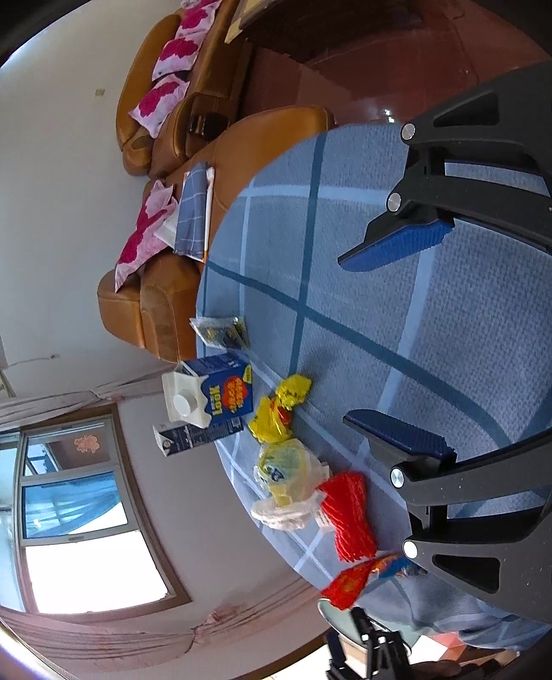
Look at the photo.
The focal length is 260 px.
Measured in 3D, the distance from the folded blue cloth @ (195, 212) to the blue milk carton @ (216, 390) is 82.4 cm.
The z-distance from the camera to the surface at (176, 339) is 105.8 cm.
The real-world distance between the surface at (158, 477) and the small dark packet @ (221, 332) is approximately 164.1 cm.
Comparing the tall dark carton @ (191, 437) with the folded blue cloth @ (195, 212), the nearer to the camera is the tall dark carton.
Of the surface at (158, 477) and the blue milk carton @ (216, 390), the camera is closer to the blue milk carton @ (216, 390).
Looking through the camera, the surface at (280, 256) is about 24.5 cm away.
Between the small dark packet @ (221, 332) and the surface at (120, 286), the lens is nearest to the small dark packet @ (221, 332).
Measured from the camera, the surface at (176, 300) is 100.7 cm away.
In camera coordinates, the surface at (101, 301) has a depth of 127.7 cm.
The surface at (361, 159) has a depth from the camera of 14.6 cm.
